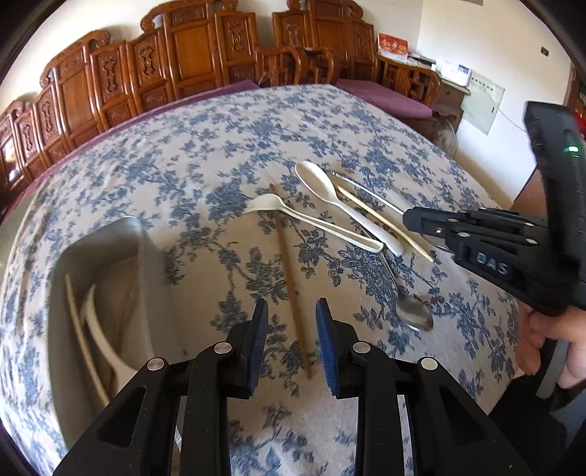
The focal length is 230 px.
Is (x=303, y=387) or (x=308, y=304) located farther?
(x=308, y=304)

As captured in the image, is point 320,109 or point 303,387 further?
point 320,109

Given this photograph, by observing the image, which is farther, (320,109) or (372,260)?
(320,109)

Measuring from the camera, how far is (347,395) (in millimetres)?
64

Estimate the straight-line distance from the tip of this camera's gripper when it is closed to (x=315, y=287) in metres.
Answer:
0.062

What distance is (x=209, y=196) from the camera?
0.824ft

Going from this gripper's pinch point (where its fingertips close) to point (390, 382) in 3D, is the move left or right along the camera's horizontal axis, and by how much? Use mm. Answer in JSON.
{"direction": "right", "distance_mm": 31}

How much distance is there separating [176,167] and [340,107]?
0.390 m

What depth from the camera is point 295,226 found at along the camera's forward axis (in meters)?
0.228

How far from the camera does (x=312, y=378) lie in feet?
0.475

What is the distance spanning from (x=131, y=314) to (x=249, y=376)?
0.166 metres

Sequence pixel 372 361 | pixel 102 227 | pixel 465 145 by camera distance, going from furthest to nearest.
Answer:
pixel 465 145
pixel 102 227
pixel 372 361

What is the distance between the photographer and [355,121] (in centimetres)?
40.0

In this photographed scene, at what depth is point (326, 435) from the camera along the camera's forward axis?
0.119 metres

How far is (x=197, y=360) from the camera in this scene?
0.068 metres

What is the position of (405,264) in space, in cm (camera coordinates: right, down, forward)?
(11.1, 1.5, 20.3)

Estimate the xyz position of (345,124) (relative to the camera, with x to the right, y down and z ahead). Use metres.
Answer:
(0.104, -0.245, 0.385)

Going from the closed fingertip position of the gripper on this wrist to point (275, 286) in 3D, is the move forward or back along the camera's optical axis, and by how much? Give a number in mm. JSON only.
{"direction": "forward", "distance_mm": 58}

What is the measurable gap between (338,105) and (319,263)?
1.475 ft

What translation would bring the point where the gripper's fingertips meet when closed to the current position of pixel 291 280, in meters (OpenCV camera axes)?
(-0.001, -0.008, 0.062)

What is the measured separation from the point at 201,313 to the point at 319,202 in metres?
0.168

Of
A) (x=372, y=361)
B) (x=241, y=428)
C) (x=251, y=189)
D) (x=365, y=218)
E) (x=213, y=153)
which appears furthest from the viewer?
(x=213, y=153)

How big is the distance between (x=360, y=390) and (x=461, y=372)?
163 millimetres

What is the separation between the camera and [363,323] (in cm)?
17.0

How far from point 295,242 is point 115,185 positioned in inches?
12.49

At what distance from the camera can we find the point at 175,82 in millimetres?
810

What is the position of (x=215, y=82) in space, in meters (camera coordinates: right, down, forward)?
(-0.409, -0.884, 0.902)
